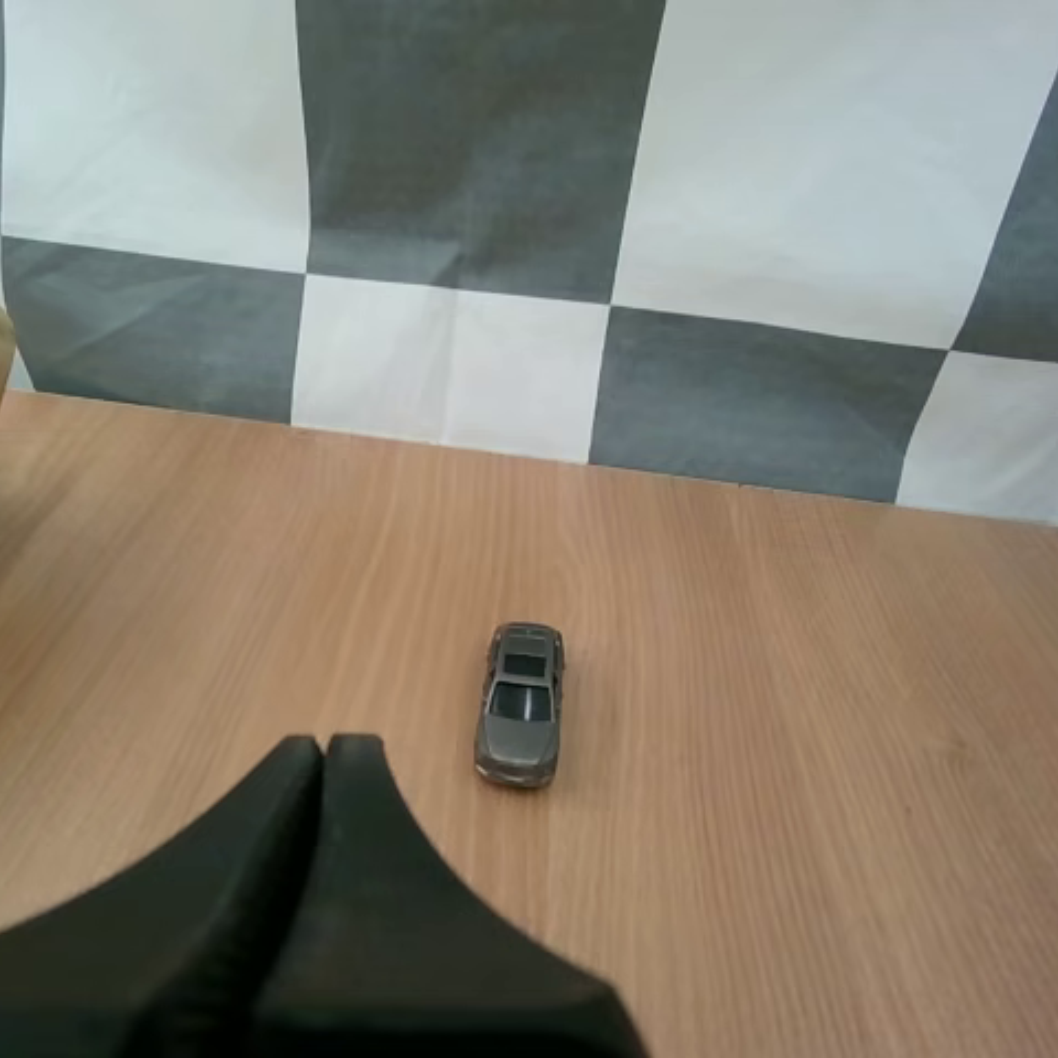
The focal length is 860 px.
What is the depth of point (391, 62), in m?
0.375
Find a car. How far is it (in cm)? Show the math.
Position in the image: (521, 704)
Edge pixels: (481, 701), (561, 706)
Apparent size = sqrt((561 - 481)^2 + (706 - 701)^2) = 80 px
True size: about 2.5 cm
Distance from the camera = focal length * true size / apparent size = 860 * 2.5 / 80 = 26.9 cm
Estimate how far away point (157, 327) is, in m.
0.449
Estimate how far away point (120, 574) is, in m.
0.344
